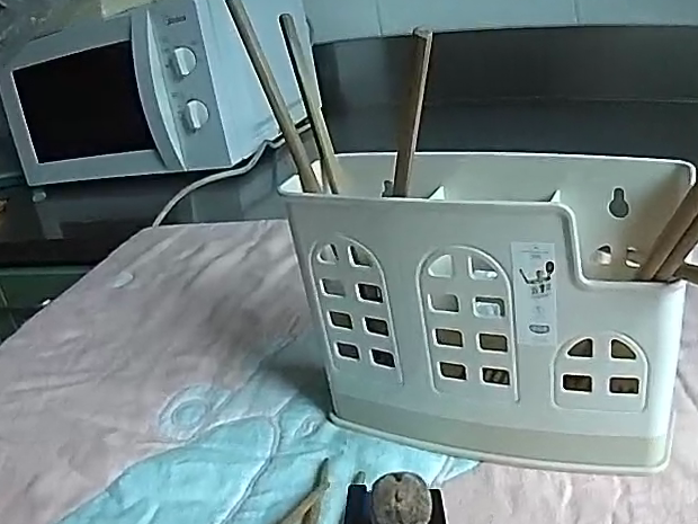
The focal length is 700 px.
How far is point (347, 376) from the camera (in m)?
0.38
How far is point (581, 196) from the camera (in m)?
0.32
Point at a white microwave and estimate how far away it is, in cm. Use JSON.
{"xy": [151, 89], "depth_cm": 84.5}
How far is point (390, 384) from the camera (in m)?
0.36
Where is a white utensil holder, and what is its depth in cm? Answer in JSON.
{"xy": [483, 313], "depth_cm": 31.1}
